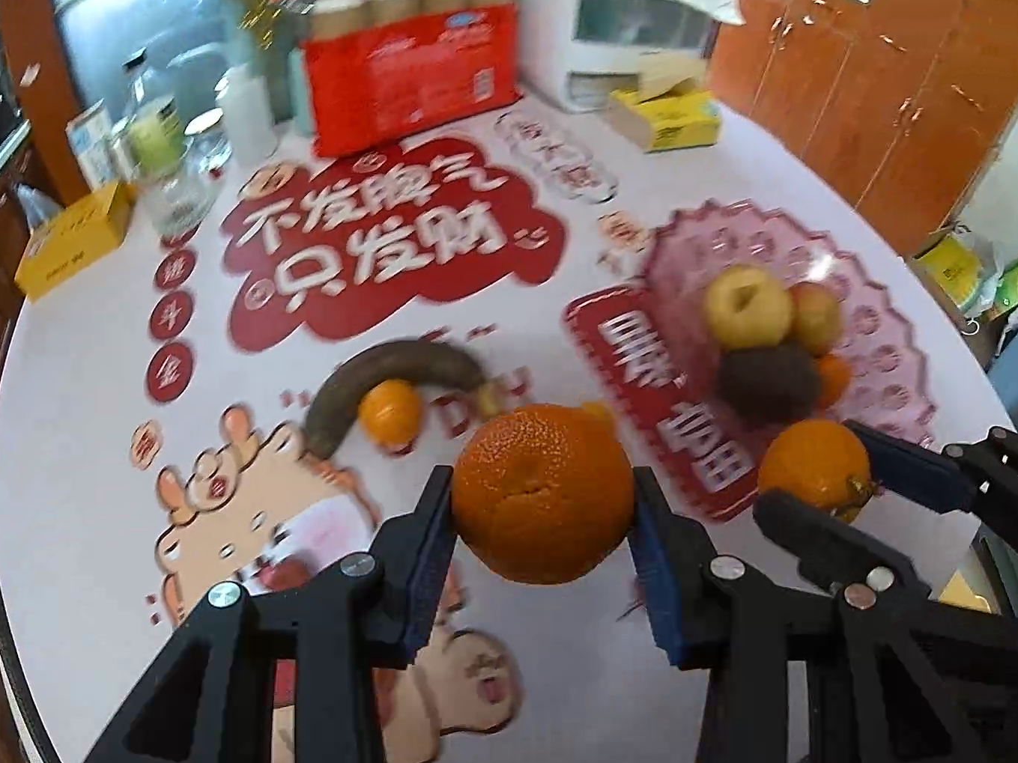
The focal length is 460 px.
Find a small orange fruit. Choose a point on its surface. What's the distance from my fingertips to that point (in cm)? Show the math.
Where the fingertips would meet: pixel (534, 483), depth ≈ 13.1 cm
Small orange fruit: pixel (544, 478), depth ≈ 9.6 cm
Ahead = object depth - fingertip depth = 9.6 - 13.1 = -3.5 cm
Right of the fingertips ≈ 0.2 cm
Down from the fingertips ≈ -1.0 cm
Straight-line distance = √(ahead² + right² + down²) = √((-3.5)² + 0.2² + (-1.0)²) = 3.6 cm
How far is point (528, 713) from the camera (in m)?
0.207
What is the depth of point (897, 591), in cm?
7.3
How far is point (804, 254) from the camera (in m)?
0.380
